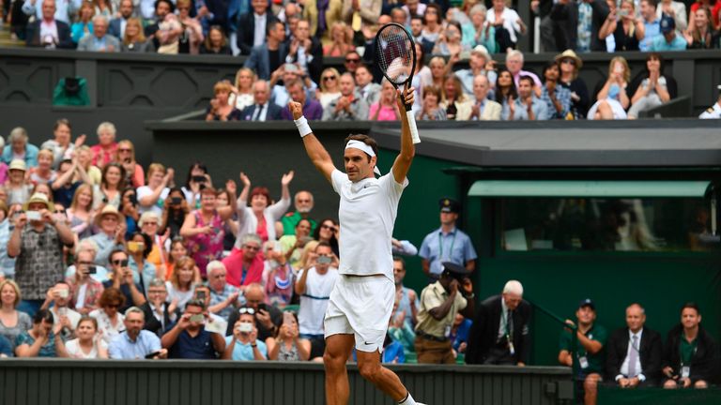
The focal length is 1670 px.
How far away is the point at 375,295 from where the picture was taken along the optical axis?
1160cm

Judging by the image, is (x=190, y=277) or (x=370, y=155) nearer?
(x=370, y=155)

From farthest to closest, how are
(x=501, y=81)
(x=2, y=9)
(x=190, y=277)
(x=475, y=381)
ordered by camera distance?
(x=2, y=9) > (x=501, y=81) > (x=190, y=277) > (x=475, y=381)

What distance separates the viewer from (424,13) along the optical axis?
864 inches

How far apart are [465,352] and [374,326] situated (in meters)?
3.70

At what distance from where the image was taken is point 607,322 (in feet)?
55.3

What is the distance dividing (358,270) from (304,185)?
9106 mm

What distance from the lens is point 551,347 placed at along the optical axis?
598 inches

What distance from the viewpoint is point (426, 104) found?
1945cm

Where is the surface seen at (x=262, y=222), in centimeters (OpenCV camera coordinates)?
(-106, 22, 1803)

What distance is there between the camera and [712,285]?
663 inches

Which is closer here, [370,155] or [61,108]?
[370,155]

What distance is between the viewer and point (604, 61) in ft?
69.3

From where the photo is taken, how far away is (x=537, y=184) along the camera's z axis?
17.3m

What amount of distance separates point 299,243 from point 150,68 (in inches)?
232

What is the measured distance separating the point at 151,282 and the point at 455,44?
22.4 feet

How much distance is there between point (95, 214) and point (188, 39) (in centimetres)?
536

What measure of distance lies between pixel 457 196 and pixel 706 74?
465 cm

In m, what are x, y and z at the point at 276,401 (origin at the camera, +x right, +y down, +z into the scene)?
(-0.70, 1.66, 13.90)

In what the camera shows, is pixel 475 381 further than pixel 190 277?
No

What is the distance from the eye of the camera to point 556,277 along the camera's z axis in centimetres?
1720

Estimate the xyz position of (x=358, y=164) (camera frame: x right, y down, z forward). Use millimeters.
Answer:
(-16, -265, 11609)

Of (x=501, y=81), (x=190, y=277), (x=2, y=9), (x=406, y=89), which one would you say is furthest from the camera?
(x=2, y=9)
